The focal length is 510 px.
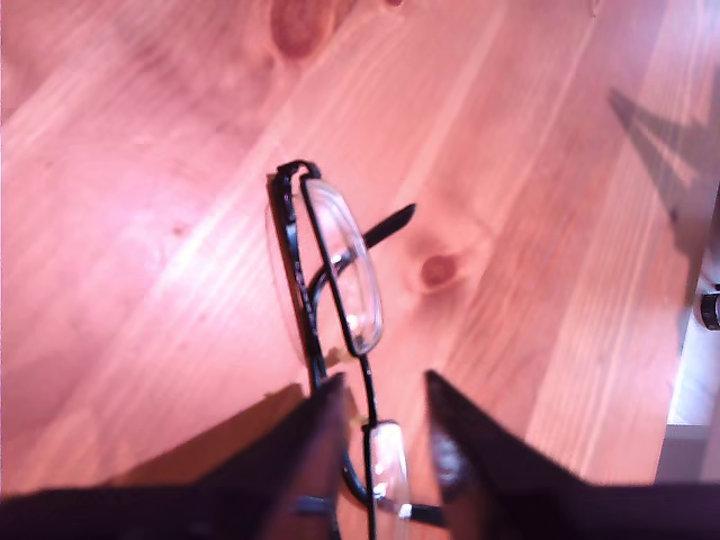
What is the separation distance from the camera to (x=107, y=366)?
0.118 metres

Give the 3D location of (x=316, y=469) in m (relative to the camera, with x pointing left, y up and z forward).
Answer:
(0.010, -0.037, 0.098)

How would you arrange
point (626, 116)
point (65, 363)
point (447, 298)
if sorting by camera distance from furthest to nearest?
1. point (626, 116)
2. point (447, 298)
3. point (65, 363)

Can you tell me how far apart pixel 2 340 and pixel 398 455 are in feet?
0.352

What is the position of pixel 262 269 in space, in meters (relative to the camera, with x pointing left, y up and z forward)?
(0.029, 0.002, 0.141)

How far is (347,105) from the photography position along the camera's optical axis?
163mm

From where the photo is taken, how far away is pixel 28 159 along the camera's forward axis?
114 millimetres

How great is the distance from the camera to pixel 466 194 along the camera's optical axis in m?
0.188

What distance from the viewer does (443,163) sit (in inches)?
7.22

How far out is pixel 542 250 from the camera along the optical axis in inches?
8.17

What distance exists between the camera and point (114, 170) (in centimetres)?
12.4

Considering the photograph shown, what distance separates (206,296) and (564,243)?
151 millimetres

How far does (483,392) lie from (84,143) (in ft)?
0.471

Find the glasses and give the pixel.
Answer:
(336,291)

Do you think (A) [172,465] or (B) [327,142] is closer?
(A) [172,465]

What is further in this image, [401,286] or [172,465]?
[401,286]

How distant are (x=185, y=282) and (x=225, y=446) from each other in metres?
0.043

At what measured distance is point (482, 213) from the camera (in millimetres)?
191
